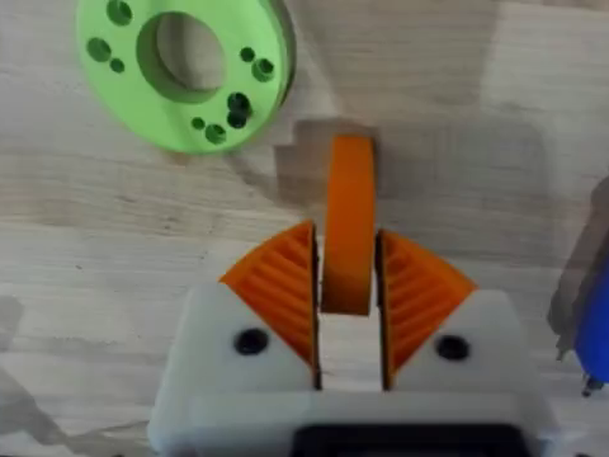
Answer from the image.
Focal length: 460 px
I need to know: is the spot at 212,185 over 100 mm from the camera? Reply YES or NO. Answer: YES.
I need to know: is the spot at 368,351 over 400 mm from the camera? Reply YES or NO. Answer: NO.
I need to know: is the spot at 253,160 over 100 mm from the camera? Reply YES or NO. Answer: YES.
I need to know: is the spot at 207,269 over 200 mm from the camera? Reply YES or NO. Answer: YES.
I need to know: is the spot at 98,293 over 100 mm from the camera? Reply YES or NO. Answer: YES.
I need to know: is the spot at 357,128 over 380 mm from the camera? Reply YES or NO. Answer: NO.
